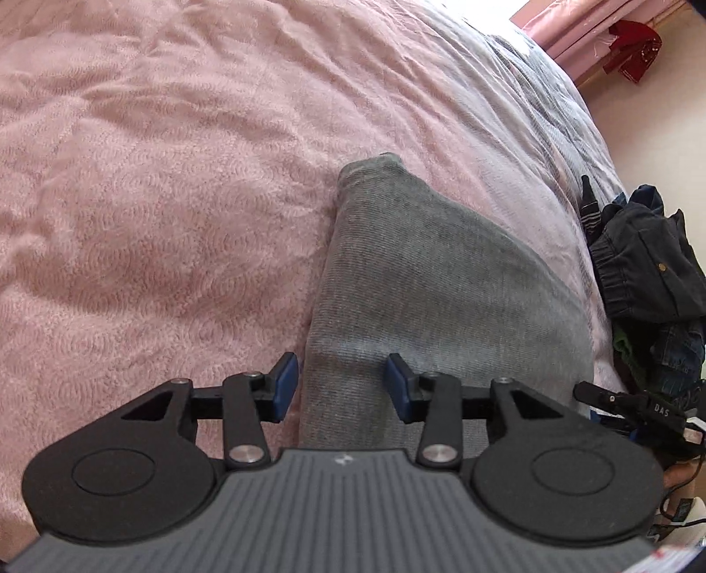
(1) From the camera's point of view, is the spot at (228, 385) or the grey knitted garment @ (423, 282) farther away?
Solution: the grey knitted garment @ (423, 282)
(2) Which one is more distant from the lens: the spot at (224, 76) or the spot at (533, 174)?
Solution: the spot at (533, 174)
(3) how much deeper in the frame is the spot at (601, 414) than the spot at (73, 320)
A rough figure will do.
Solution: 8 centimetres
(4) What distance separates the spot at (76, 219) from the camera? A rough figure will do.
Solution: 14 centimetres
